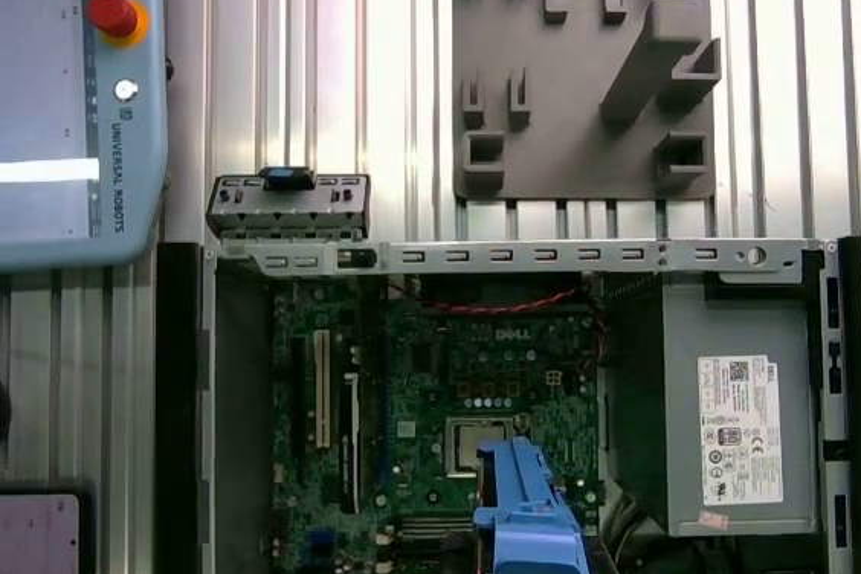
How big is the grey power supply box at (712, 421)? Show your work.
Actual size ≈ 12.9 cm
Endpoints: (710, 285), (714, 532)
Size in the image = √((714 − 710)² + (532 − 285)²) = 247 px
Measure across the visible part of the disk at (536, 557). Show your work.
Actual size ≈ 2.4 cm
Endpoints: (478, 557), (586, 557)
Size in the image = 586 − 478 = 108 px
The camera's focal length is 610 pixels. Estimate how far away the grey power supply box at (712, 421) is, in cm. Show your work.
Depth = focal length × actual size ÷ size in the image = 610 × 12.9 ÷ 247 = 31.9 cm
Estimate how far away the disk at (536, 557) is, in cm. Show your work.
Depth = focal length × actual size ÷ size in the image = 610 × 2.4 ÷ 108 = 13.6 cm
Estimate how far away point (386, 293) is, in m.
0.450
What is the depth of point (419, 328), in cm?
45.5
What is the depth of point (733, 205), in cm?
48.3
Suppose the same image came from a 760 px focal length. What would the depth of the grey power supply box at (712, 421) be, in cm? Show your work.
Depth = focal length × actual size ÷ size in the image = 760 × 12.9 ÷ 247 = 39.7 cm
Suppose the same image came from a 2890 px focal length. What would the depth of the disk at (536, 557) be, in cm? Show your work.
Depth = focal length × actual size ÷ size in the image = 2890 × 2.4 ÷ 108 = 64.2 cm
